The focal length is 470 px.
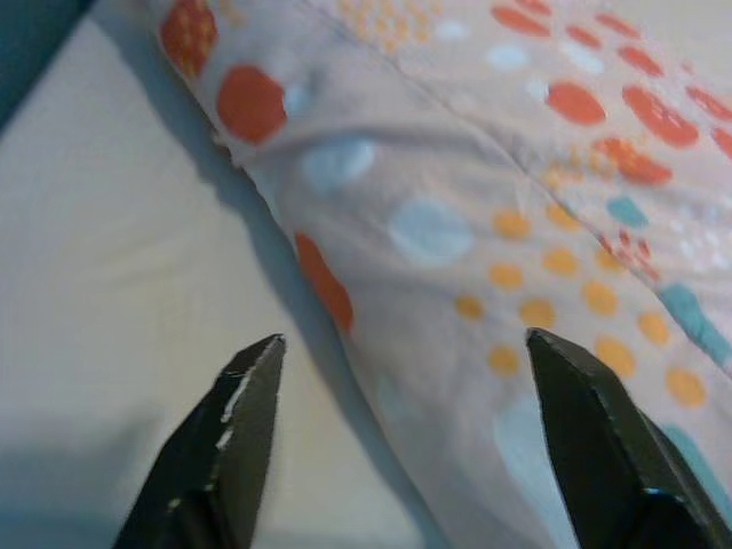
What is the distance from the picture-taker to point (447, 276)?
0.227m

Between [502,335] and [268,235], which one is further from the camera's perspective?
[268,235]

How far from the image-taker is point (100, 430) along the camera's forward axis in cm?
27.6

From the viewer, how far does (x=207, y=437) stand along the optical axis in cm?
7.6

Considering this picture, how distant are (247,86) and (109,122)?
0.181 m

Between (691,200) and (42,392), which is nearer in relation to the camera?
(691,200)

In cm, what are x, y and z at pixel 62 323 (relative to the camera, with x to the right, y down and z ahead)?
(-20.3, 3.3, 30.7)

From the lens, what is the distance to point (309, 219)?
0.281 m

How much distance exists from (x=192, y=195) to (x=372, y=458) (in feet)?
0.799

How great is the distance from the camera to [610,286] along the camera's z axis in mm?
205

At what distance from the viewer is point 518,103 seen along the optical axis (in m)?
0.249

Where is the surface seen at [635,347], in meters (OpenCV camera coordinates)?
(0.109, 0.031, 0.194)

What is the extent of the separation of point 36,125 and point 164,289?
0.213 metres

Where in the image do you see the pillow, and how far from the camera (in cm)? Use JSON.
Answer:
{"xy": [479, 172], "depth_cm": 23.7}

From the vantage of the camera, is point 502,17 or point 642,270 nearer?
point 642,270

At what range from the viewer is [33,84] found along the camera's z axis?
42.6 cm

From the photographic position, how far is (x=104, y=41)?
469mm

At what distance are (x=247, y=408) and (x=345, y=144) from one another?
0.203m
